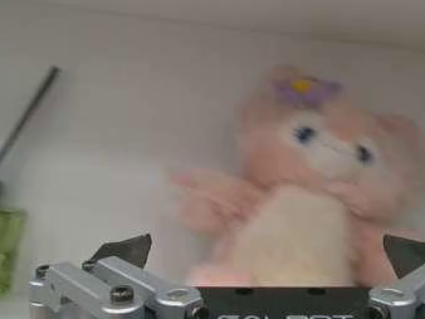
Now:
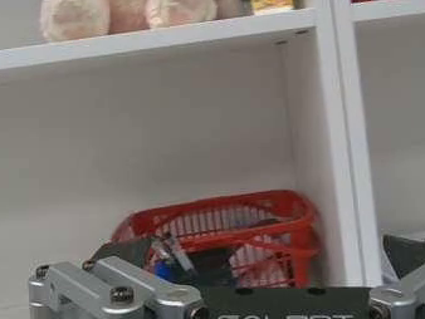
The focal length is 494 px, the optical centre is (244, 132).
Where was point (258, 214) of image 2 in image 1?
out of view
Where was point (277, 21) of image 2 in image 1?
out of view
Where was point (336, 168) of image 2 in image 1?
out of view
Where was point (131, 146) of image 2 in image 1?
out of view
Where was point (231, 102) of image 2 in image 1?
out of view
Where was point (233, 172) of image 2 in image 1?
out of view
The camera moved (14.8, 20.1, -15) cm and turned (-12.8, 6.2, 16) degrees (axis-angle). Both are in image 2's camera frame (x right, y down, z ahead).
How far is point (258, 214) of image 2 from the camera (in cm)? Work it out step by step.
Match in image 1: out of view, so can't triangulate
Estimated depth ≈ 73.1 cm
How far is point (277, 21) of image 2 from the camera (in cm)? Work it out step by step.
Match in image 1: out of view, so can't triangulate
Estimated depth ≈ 47.9 cm
